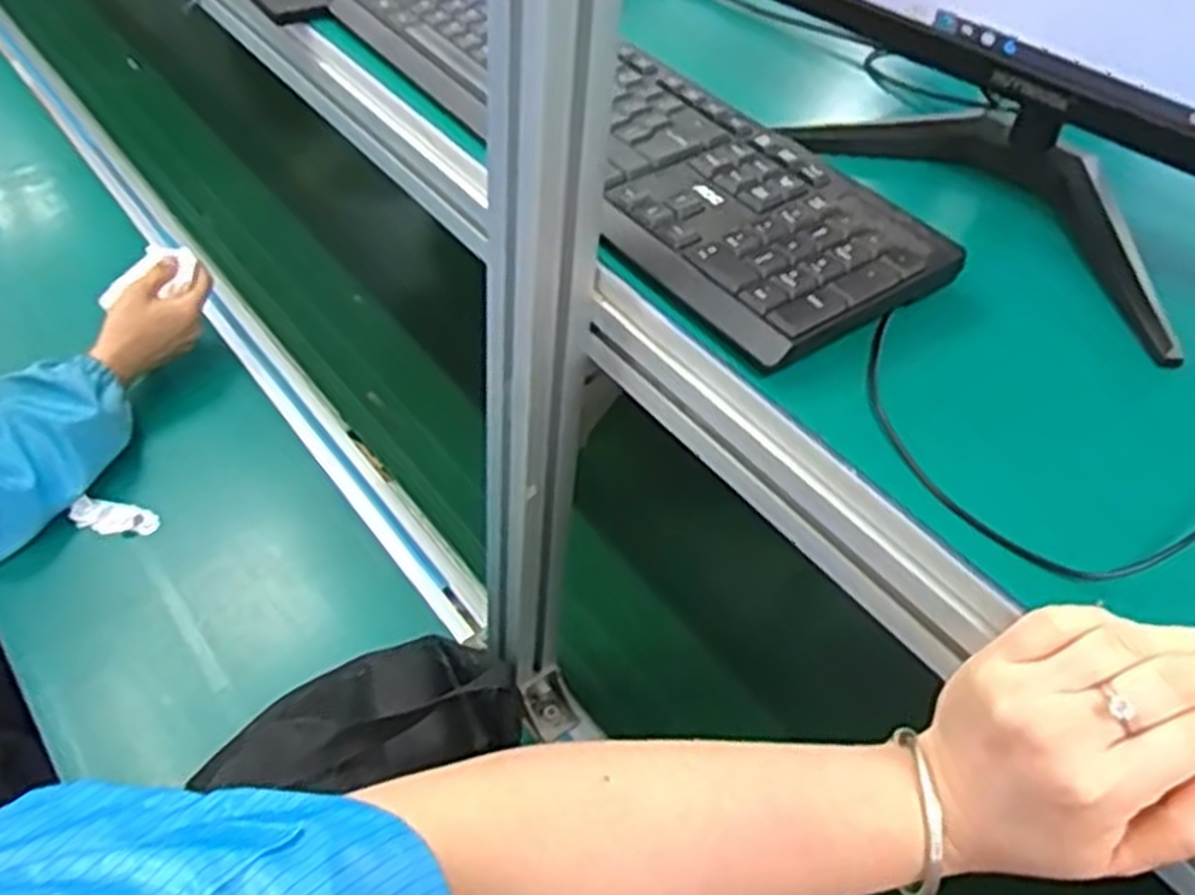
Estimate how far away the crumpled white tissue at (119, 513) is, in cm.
86.5
